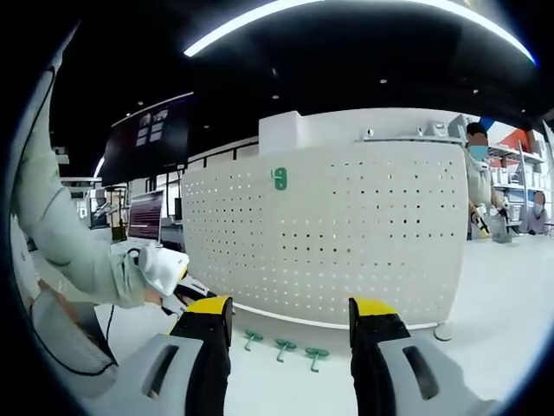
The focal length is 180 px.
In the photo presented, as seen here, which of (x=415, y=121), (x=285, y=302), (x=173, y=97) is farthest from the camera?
(x=415, y=121)

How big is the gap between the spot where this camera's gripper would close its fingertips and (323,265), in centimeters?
21.9

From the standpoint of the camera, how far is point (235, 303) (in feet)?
1.42

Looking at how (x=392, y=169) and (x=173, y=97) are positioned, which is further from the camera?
(x=173, y=97)

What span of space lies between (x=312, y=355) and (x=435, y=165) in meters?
0.40

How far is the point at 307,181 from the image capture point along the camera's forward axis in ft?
1.10

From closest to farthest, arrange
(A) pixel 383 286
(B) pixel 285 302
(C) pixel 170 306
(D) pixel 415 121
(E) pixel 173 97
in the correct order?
(C) pixel 170 306, (A) pixel 383 286, (B) pixel 285 302, (E) pixel 173 97, (D) pixel 415 121

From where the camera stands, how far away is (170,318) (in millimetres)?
331

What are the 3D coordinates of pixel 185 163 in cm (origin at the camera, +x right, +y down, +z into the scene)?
(-37.8, -18.8, 59.7)

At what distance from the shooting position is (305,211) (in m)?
0.34

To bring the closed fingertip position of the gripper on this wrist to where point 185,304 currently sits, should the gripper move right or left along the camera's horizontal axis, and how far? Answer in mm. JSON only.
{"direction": "left", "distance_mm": 181}

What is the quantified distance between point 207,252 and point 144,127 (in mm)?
662

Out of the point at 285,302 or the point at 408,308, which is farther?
the point at 285,302

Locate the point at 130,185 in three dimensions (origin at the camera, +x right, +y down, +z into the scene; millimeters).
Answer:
(-3778, -684, 3204)

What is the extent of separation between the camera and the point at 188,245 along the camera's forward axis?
0.50 metres

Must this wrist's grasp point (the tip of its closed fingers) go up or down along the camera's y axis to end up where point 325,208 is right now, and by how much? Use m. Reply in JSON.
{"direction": "up", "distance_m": 0.064}

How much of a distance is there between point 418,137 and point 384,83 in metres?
0.92

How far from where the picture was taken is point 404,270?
27.3 centimetres

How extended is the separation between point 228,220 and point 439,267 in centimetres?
46.4

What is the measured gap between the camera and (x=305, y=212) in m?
0.34

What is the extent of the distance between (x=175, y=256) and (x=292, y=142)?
2.78m

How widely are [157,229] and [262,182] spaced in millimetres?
575

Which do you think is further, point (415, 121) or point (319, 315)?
point (415, 121)

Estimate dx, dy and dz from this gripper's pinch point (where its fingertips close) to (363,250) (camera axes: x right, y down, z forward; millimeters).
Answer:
(127, 12, 175)

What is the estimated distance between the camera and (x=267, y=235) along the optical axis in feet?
1.24

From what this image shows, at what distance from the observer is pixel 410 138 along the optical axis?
1.79 metres

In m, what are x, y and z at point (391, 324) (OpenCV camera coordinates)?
(0.050, 0.053, 0.065)
